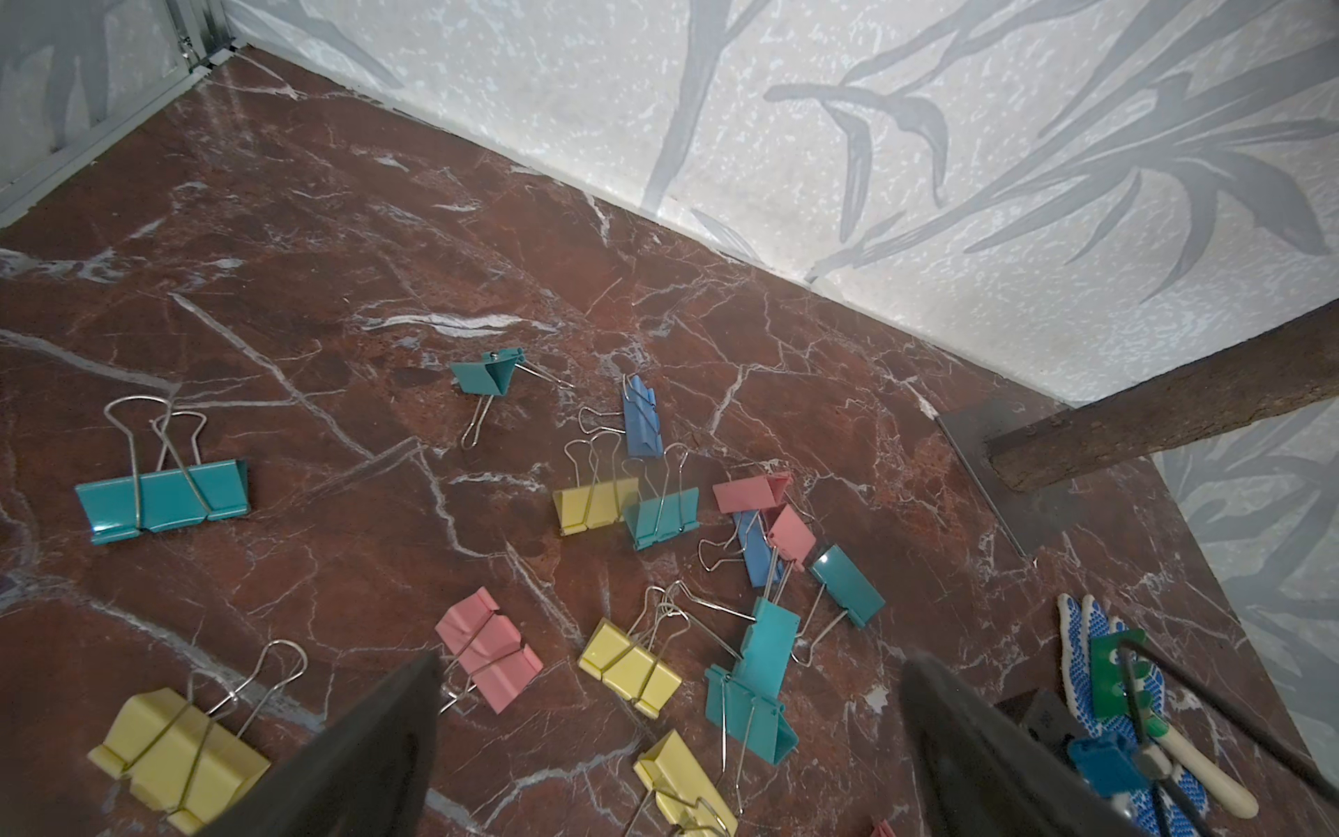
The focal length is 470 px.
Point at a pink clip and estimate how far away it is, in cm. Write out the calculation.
Pixel: (760, 492)
Endpoints: (716, 499), (786, 488)
Size in the image = √((786 − 716)² + (499 − 488)²) = 71 px
True size ≈ 4.9 cm
Depth = focal length × true size ÷ size in the image = 470 × 4.9 ÷ 71 = 32.4 cm
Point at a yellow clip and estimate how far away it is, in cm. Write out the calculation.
Pixel: (616, 660)
Endpoints: (590, 640), (668, 698)
Size in the image = √((668 − 590)² + (698 − 640)²) = 97 px
True size ≈ 5.1 cm
Depth = focal length × true size ÷ size in the image = 470 × 5.1 ÷ 97 = 24.7 cm
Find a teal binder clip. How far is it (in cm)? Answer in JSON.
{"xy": [844, 579], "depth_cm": 33.5}
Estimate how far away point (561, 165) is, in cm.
46.5
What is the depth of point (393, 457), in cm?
26.7
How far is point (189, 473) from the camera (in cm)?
21.1
